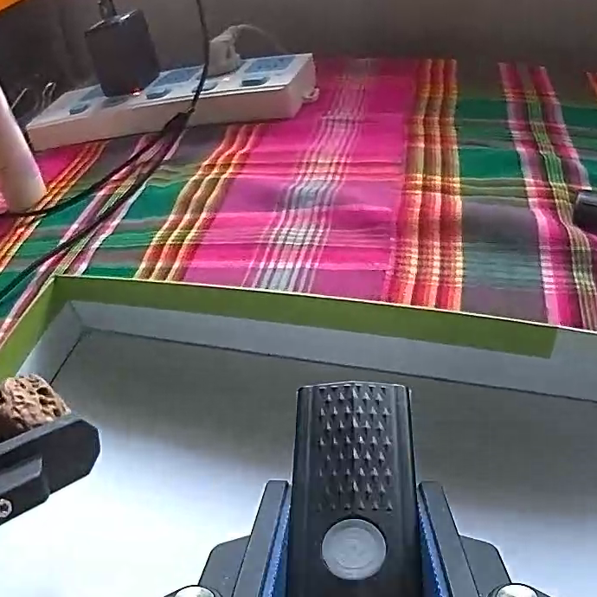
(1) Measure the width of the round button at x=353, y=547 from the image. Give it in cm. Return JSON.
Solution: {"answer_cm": 1.3}
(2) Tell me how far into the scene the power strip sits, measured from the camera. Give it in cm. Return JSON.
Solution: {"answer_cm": 33.3}
